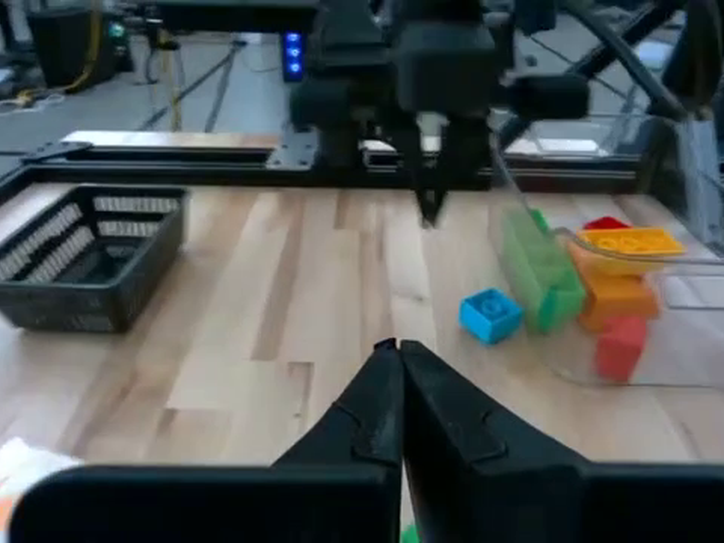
1. What's the z-distance of the spot at pixel <300, 379> from the camera? Tell me briefly.
321 mm, roughly.
2. please estimate depth for the spot at pixel <56, 52>
Answer in a sentence.
The camera is 3956 mm from the spot at pixel <56, 52>.
3. Is it the case that the spot at pixel <471, 254> is closer to the camera than the spot at pixel <216, 94>? Answer yes or no.
Yes.
4. How far is the spot at pixel <141, 261> from me, looking through this camera? Tell me briefly.
Somewhere near 347 mm.
5. Camera-to-spot at pixel <220, 242> range? Tell me briefly.
About 461 mm from the camera.
